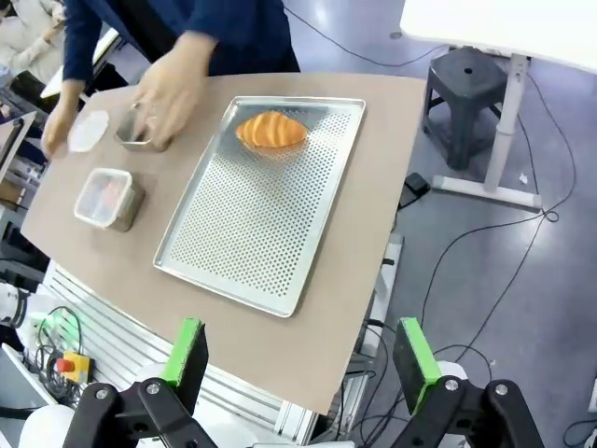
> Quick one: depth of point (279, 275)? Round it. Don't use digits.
Fifty-two centimetres.
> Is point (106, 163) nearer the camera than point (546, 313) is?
Yes.
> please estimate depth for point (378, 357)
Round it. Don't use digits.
One hundred nineteen centimetres.
